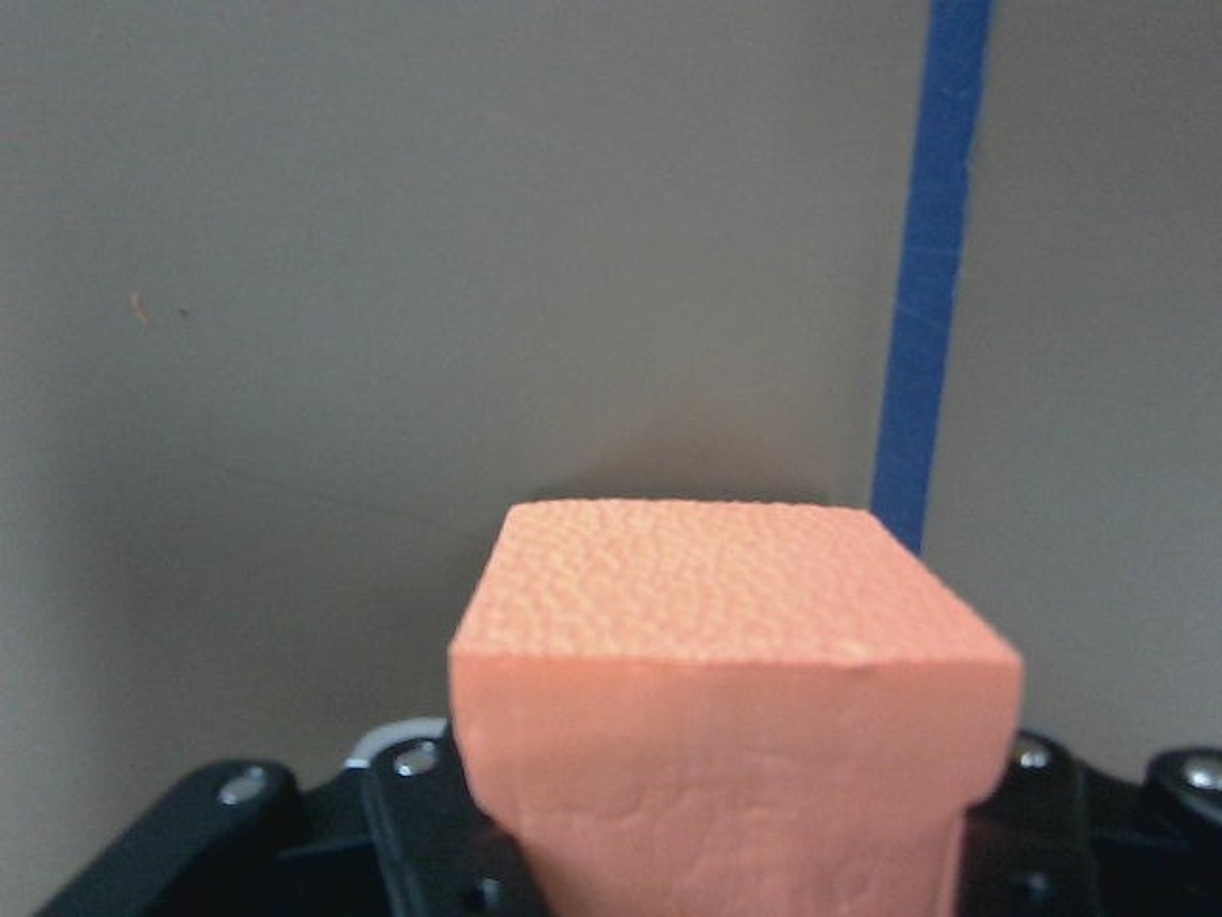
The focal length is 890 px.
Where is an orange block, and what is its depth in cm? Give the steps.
Location: (732, 711)
Edges: (453, 708), (1018, 708)
Size in the image = 1018 − 453 = 565 px
True size ≈ 6.1 cm
Distance = focal length × true size ÷ size in the image = 890 × 6.1 ÷ 565 = 9.6 cm
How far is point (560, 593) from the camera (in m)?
0.110
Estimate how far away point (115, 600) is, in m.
0.157
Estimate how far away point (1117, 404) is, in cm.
15.2
